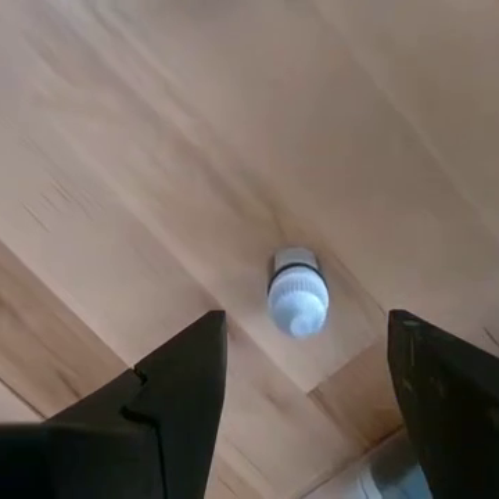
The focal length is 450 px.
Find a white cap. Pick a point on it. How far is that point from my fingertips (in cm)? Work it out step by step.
Where the fingertips would meet: at (311, 327), depth: about 10.9 cm
White cap: at (297, 291), depth: about 12.4 cm
Forward = object depth - fingertip depth = 12.4 - 10.9 = 1.5 cm
Right of the fingertips: about -0.3 cm
Down from the fingertips: about -0.7 cm
Distance = sqrt(forward^2 + right^2 + down^2) = sqrt(1.5^2 + (-0.3)^2 + (-0.7)^2) = 1.7 cm
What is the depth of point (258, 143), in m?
0.152
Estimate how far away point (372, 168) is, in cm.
15.3
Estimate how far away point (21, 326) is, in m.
0.170
